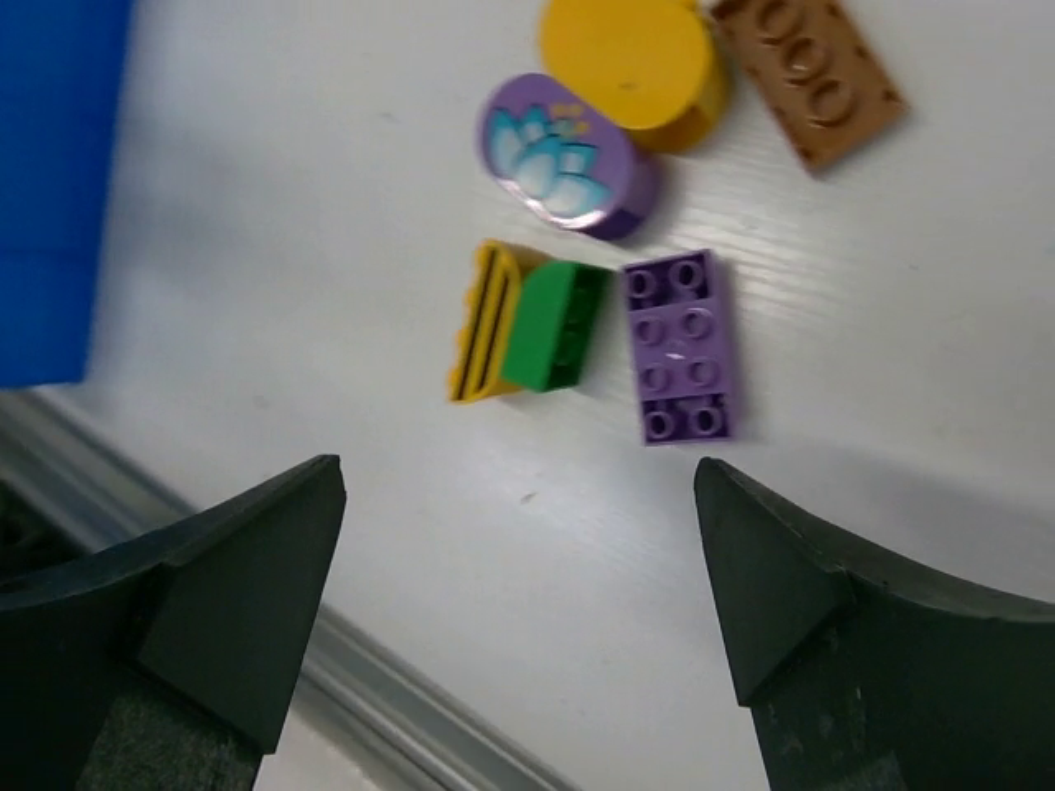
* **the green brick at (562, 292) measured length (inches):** 1.8
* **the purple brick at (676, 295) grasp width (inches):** 1.3
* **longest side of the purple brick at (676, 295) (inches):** 2.4
